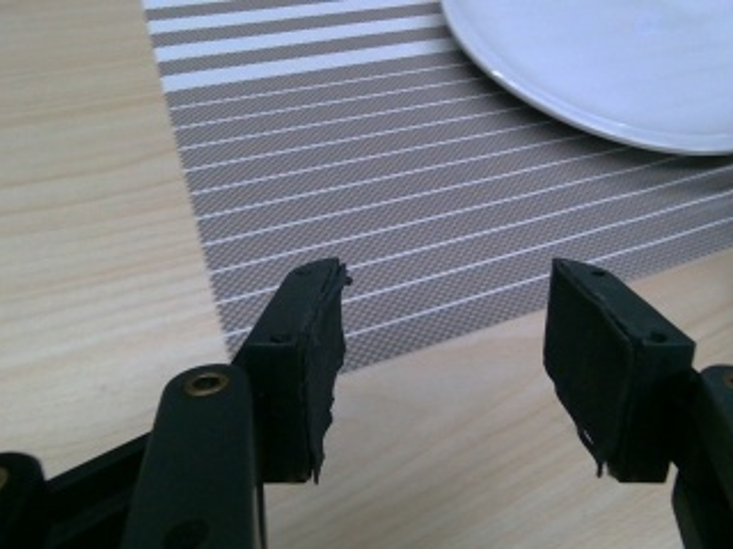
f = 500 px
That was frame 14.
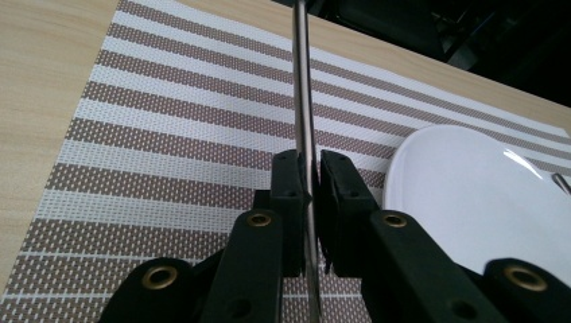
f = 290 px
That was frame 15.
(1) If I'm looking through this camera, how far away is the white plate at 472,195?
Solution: 193 millimeters
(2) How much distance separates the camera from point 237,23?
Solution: 203 millimeters
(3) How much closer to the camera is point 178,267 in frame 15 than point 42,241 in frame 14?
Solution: 124 millimeters
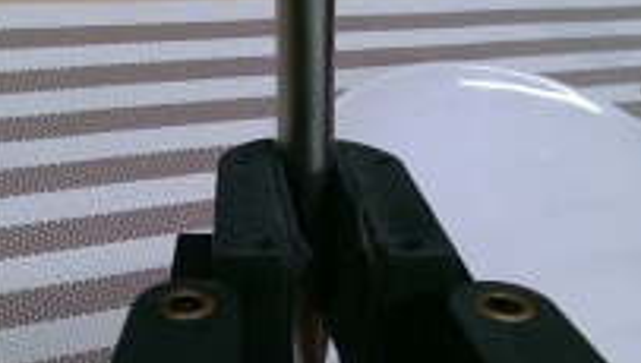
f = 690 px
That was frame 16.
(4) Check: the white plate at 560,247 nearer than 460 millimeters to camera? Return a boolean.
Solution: true
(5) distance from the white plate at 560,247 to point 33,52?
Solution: 210 millimeters
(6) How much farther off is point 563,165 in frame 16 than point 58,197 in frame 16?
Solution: 71 millimeters
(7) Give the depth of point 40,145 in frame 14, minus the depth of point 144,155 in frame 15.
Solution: 81 millimeters
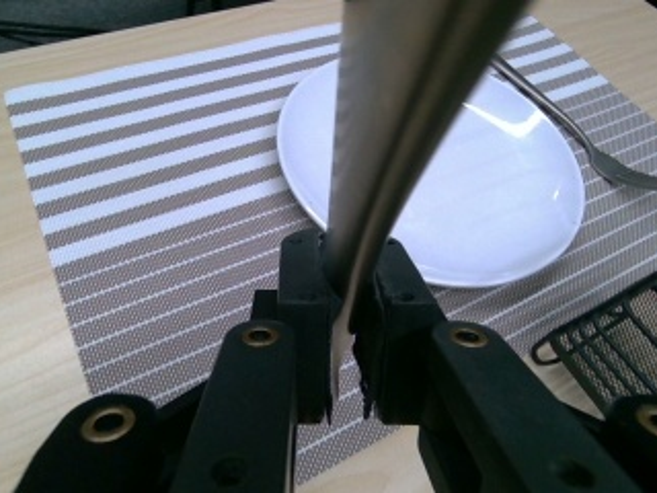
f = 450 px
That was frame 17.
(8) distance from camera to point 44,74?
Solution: 304 millimeters
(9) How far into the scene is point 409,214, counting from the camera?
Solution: 279 millimeters
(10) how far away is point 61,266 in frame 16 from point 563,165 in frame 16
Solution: 198 millimeters
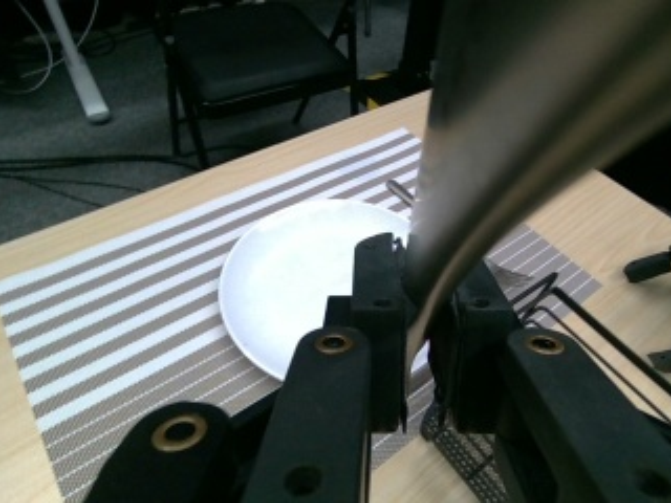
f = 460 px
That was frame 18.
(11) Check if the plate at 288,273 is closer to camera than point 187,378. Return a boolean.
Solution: false
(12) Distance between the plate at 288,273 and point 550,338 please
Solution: 348 millimeters
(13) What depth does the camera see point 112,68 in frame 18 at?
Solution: 1838 millimeters
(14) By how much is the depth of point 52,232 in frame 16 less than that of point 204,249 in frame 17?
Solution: 42 millimeters
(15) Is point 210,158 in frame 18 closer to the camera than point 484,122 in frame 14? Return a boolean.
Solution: false
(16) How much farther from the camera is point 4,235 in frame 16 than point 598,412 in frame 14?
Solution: 123 millimeters
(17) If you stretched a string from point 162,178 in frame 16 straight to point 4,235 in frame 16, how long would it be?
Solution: 55 millimeters
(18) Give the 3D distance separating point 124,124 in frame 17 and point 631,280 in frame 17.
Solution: 339 millimeters
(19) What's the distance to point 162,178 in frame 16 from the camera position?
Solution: 233 millimeters
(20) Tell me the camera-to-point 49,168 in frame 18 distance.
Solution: 1455 millimeters
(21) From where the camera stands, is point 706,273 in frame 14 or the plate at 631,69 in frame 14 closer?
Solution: point 706,273 in frame 14
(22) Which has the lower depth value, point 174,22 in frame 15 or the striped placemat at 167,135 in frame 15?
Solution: the striped placemat at 167,135 in frame 15
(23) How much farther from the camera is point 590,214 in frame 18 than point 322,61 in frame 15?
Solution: 259 millimeters
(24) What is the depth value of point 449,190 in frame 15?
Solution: 186 millimeters
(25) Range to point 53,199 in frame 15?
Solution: 106 millimeters
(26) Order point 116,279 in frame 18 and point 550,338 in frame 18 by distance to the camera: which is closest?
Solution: point 550,338 in frame 18
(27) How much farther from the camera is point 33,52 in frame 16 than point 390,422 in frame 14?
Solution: 97 millimeters
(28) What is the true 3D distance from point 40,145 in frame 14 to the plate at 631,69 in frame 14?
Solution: 278 millimeters
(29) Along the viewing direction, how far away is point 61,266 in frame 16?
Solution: 202 millimeters
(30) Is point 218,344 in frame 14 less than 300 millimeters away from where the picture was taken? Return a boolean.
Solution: true
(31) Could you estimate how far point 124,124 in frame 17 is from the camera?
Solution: 290 millimeters
